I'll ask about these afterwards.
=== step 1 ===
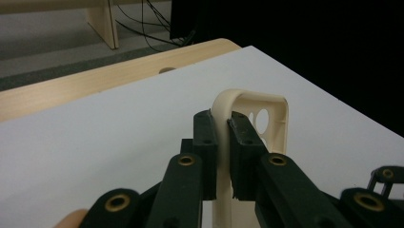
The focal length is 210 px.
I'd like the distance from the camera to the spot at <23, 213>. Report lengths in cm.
about 20.7 centimetres
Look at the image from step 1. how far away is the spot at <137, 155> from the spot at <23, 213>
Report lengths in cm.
about 12.3 centimetres
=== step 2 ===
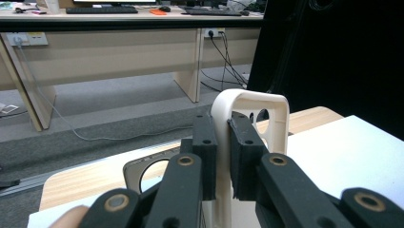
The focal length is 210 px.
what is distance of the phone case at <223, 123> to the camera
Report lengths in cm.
about 10.3 centimetres
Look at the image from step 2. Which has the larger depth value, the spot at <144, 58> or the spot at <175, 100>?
the spot at <175, 100>
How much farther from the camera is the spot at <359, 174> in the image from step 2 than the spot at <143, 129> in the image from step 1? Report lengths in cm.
12.0 centimetres
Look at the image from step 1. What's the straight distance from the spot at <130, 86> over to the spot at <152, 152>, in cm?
about 14.4 centimetres
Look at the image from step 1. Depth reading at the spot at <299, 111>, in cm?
about 38.6 centimetres
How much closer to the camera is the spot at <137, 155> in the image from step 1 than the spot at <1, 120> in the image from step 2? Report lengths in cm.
129.5 centimetres
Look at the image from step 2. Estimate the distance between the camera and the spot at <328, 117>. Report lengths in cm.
about 63.9 centimetres
